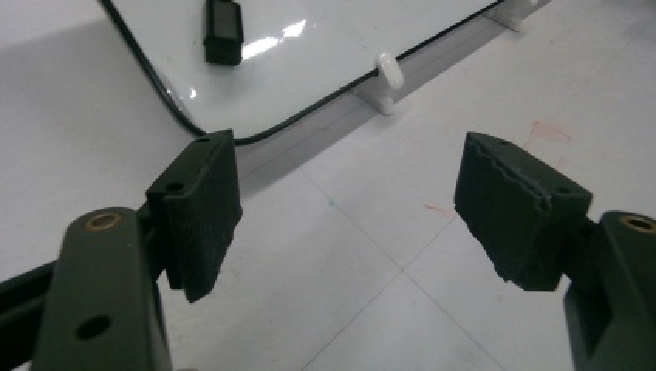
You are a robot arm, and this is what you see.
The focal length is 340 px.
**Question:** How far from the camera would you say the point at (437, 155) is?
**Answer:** 206 mm

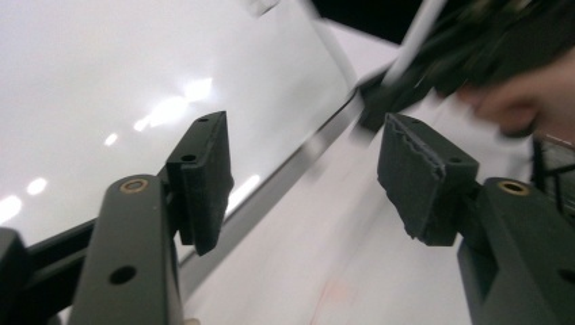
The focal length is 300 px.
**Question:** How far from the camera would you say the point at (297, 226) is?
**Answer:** 254 mm

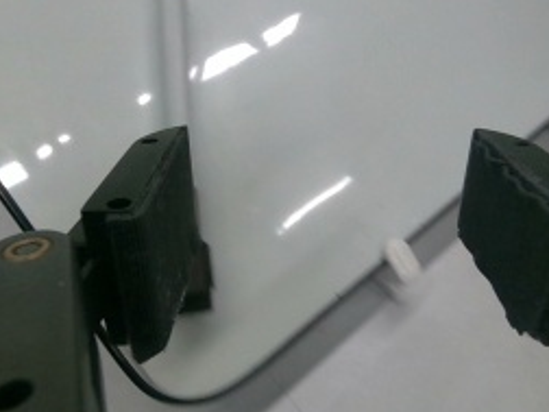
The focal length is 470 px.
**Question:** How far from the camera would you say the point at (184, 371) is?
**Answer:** 175 mm

